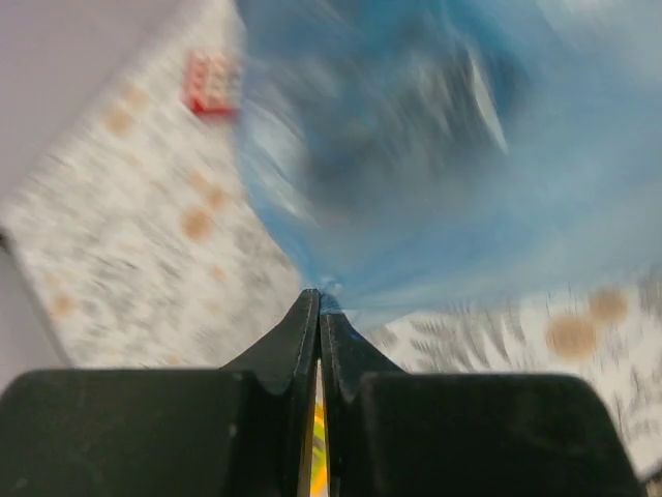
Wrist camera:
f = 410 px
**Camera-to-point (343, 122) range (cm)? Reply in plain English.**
From where the picture was taken, point (343, 122) is about 42.3 centimetres away.

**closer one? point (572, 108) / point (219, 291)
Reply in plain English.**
Looking at point (572, 108) and point (219, 291), what sits nearer the lens is point (572, 108).

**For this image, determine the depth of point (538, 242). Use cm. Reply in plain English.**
Looking through the camera, point (538, 242) is about 36.2 centimetres away.

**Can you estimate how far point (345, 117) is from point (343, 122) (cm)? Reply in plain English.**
In the real scene, point (343, 122) and point (345, 117) are separated by 0.6 centimetres, point to point.

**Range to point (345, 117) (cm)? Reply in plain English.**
As far as I can tell, point (345, 117) is 42.3 centimetres from the camera.

